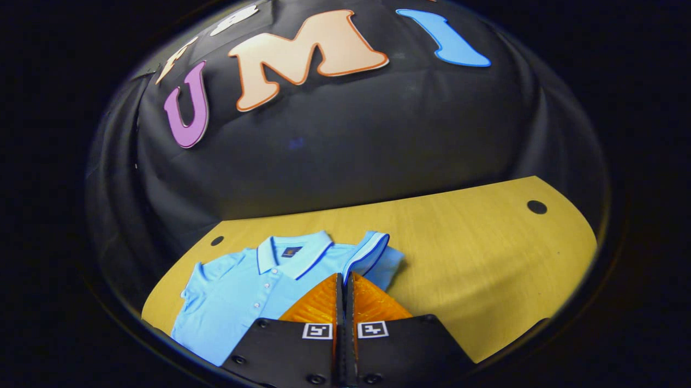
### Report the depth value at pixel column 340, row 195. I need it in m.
0.448 meters

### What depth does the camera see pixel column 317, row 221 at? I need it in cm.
43.0 centimeters

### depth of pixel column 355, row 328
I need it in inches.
2.5 inches

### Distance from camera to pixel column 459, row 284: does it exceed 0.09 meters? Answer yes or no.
yes

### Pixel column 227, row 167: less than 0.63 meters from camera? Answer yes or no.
yes

